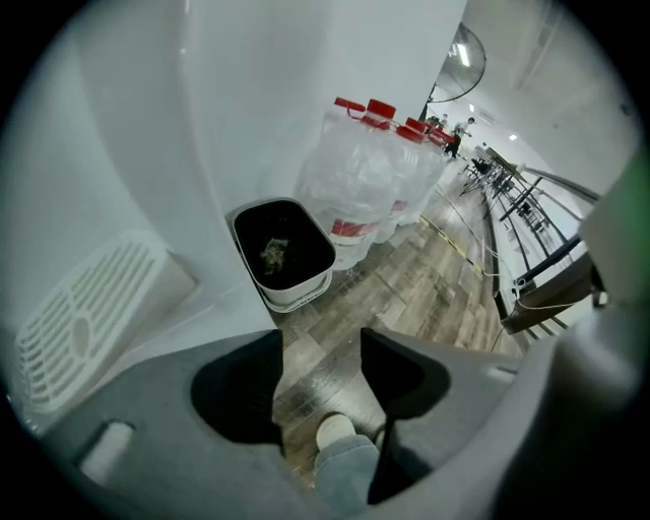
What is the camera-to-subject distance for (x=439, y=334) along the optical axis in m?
0.51

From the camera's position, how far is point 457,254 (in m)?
0.82

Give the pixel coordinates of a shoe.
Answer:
(335, 433)

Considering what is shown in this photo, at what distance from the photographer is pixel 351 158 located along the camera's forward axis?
0.847ft

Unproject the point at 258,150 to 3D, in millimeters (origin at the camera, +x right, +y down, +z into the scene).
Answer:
(-149, -243, 292)

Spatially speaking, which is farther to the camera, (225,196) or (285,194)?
(285,194)

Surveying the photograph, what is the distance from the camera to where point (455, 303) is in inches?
24.15

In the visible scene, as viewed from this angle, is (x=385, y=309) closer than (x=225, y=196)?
No

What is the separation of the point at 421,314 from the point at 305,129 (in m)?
0.75

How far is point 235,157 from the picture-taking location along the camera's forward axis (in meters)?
0.27

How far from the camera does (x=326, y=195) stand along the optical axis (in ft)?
1.05

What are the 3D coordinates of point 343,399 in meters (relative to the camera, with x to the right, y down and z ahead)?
(0.058, 0.418, 0.354)

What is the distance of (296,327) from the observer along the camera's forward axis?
1.468ft

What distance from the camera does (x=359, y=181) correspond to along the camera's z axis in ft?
0.88

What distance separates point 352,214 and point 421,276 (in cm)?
53.9

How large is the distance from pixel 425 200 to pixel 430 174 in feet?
0.87

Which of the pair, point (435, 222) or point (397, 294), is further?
point (435, 222)

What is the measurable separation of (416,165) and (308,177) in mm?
365
